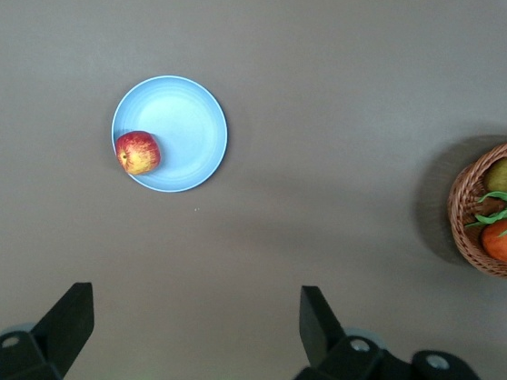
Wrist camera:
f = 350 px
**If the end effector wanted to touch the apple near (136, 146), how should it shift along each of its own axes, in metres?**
Move 0.123 m to the left, 0.068 m up and 0.410 m forward.

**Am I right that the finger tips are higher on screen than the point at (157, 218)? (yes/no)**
No.

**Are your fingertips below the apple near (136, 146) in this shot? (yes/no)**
Yes.

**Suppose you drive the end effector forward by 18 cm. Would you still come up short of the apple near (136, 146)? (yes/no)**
yes

